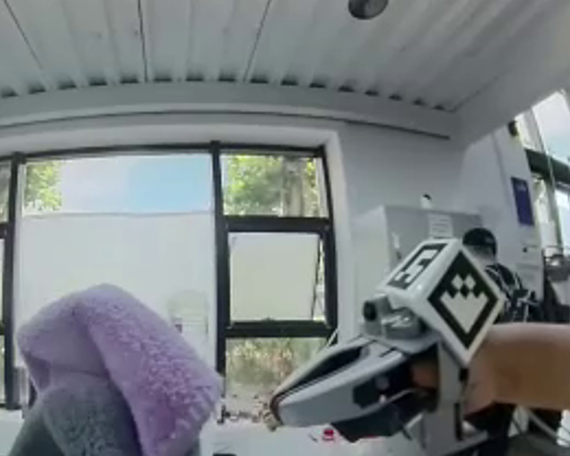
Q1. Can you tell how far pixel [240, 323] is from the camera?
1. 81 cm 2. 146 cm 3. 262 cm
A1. 3.

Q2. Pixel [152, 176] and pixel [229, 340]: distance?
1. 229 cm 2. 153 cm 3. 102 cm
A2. 2.

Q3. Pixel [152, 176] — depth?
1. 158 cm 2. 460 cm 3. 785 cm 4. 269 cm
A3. 4.

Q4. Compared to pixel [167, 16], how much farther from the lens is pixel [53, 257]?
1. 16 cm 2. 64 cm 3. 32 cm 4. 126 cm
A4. 3.

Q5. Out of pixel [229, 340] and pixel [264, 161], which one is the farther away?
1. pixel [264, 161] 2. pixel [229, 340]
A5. 1.

